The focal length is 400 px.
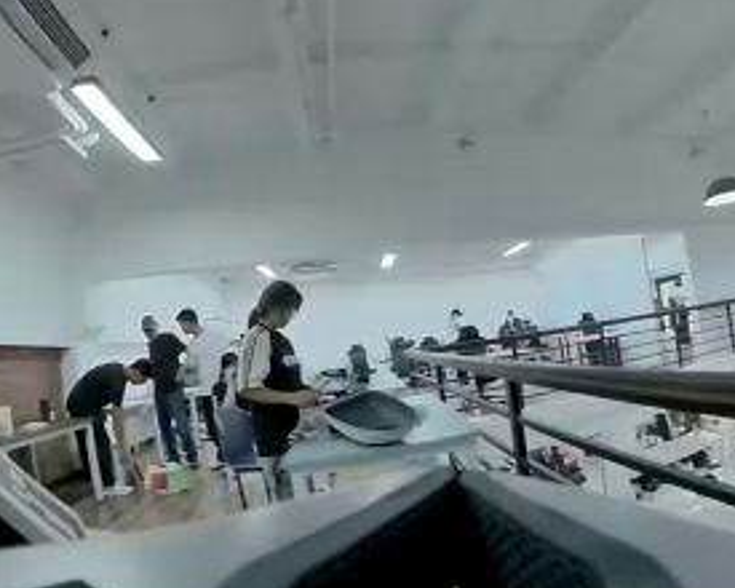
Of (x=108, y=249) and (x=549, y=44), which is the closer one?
(x=549, y=44)

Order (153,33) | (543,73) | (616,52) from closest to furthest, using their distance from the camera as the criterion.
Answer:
(153,33) < (616,52) < (543,73)

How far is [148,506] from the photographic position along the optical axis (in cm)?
309.7

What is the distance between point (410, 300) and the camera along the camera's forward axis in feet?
20.959

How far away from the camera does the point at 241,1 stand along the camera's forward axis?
2.365m

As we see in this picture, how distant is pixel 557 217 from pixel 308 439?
3.855m

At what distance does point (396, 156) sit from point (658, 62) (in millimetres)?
2952

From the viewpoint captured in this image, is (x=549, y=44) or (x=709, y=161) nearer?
(x=549, y=44)

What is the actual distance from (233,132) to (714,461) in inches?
301.95

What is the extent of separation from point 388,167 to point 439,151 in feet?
1.990

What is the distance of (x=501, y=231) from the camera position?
431.6 cm

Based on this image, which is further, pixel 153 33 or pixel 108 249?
pixel 108 249

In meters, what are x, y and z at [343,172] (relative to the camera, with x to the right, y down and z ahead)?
(-0.284, -1.299, 4.301)

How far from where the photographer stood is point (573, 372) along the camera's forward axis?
3.183ft

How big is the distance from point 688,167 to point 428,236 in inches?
154.08

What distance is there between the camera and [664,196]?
4.323 m

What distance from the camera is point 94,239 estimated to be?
4177mm

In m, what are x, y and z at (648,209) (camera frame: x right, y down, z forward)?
(3.587, -1.106, 4.327)

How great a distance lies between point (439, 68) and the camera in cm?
335.7

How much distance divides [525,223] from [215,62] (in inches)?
136.59

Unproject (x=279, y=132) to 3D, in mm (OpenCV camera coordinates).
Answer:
(-947, -1642, 4066)

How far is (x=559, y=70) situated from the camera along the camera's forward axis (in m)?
3.322

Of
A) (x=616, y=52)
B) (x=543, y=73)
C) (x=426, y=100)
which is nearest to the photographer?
(x=616, y=52)
